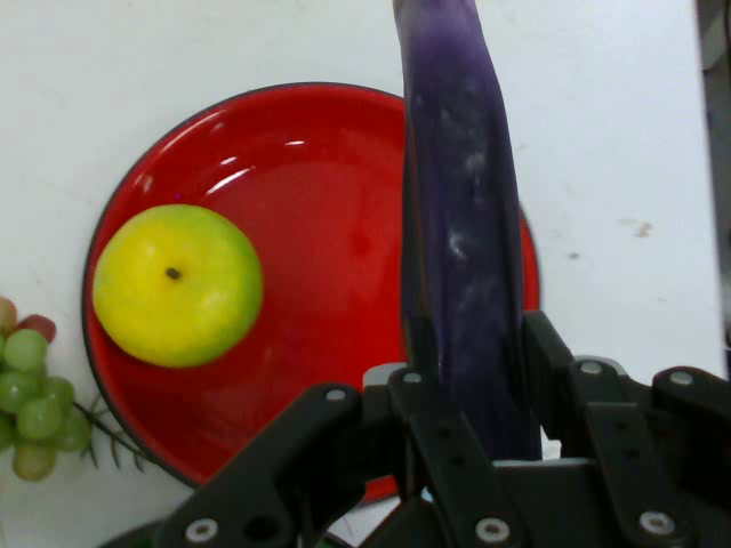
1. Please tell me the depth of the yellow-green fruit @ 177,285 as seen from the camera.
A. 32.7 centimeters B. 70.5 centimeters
A
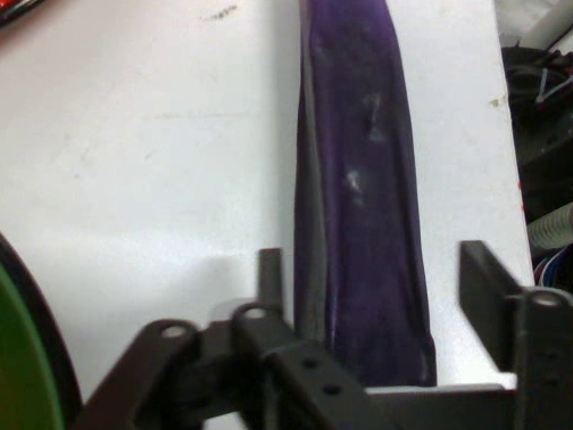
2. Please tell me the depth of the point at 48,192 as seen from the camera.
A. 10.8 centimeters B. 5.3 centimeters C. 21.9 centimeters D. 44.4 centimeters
C
